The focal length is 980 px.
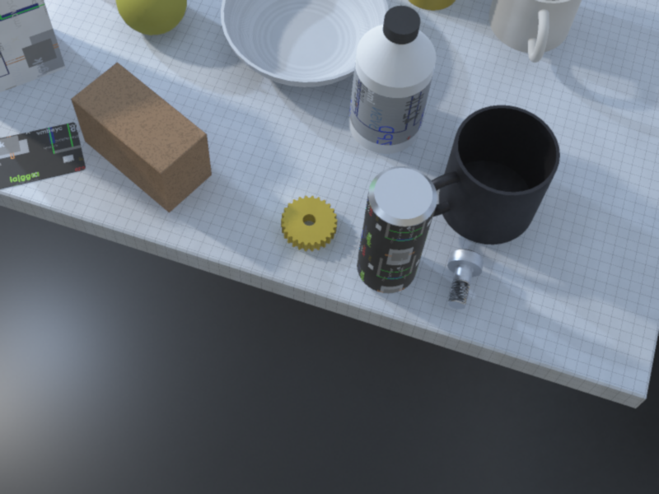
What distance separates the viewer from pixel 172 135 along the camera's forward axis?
835mm

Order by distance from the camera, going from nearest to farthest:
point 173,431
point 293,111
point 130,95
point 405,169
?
point 405,169
point 130,95
point 293,111
point 173,431

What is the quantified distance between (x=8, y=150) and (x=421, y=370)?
996mm

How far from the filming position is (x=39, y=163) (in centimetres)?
89.6

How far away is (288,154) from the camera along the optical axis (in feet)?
2.996

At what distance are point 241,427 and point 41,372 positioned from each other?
0.363 m

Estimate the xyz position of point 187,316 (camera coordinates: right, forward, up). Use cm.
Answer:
(-25.6, 175.5, -12.5)

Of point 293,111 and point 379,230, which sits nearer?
point 379,230

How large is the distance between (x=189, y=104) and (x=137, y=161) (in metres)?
0.117

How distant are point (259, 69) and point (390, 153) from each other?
0.473 feet

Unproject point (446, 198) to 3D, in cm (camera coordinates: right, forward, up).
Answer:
(10.4, 86.8, 4.4)

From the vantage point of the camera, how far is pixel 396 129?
88.2cm

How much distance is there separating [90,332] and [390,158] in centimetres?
97.7

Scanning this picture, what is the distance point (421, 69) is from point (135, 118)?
248mm

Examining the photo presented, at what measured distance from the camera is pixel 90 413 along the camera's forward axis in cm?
166.7

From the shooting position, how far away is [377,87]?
831mm

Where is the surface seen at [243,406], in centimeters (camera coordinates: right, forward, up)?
(-14.9, 168.5, -27.5)

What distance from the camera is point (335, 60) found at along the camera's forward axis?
3.146 ft

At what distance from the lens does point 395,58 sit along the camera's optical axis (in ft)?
2.667

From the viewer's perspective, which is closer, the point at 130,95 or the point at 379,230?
the point at 379,230

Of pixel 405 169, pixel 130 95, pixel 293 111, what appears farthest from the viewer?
pixel 293 111

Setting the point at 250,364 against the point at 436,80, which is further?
the point at 250,364

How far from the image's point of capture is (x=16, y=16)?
33.75 inches
